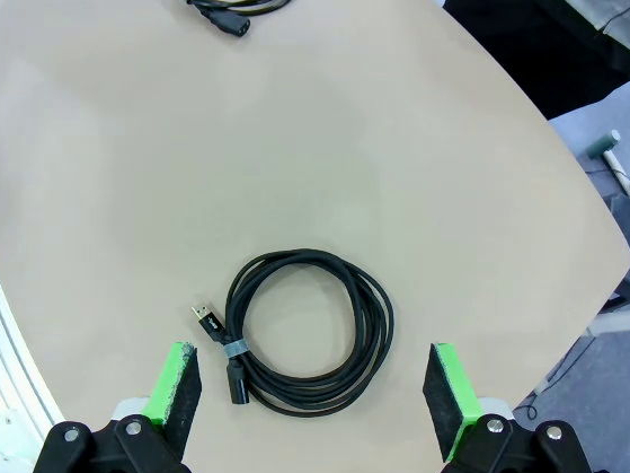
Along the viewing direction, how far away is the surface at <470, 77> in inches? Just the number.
16.6
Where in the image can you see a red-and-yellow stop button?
not in the image
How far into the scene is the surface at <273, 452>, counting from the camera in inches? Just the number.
12.1
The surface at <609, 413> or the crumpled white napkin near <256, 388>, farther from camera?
no crumpled white napkin in view
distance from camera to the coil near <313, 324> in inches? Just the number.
13.3
